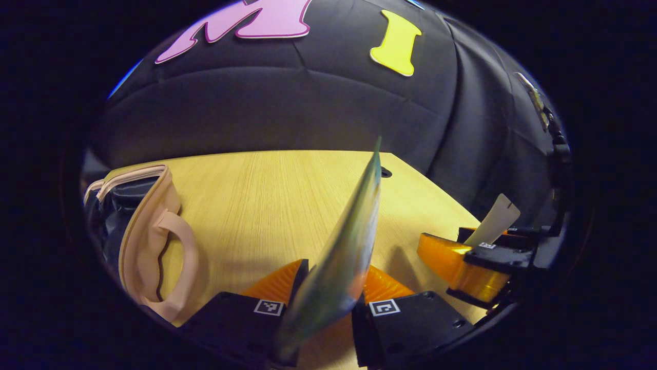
Give me the direct distance from the point at (x=200, y=232) to the point at (x=354, y=307).
(A) 42 cm (B) 87 cm (C) 21 cm
(C)
Camera-to-point at (x=401, y=298) range?
(A) 3 cm (B) 7 cm
(B)
camera to the point at (x=200, y=232) distance pls
(A) 4 cm (B) 8 cm (C) 16 cm
(C)
How far from the point at (x=401, y=298) is the point at (x=284, y=107)?
(A) 39 cm (B) 26 cm
(A)
I want to know how far the point at (x=249, y=300) is from the camera. I need it in cm. A rough figure will do.
6 cm
ok so the point at (x=284, y=107) and the point at (x=354, y=307), which one is further away from the camera in this shot
(A) the point at (x=284, y=107) (B) the point at (x=354, y=307)
(A)
